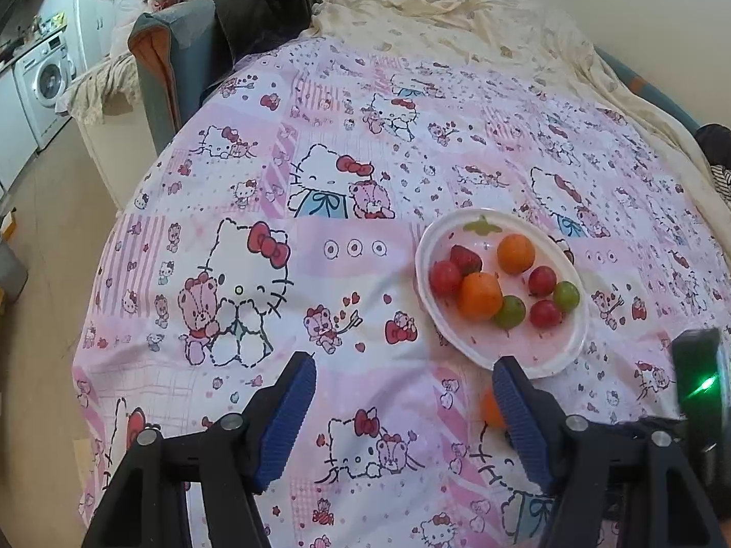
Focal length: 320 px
The nearer to the camera, of the cream blanket located at (530, 40) and the orange located at (479, 294), is the orange.
To fit around the orange located at (479, 294), the fingers should spread 4.0 cm.
The strawberry located at (468, 262) lies at roughly 29.6 cm from the camera.
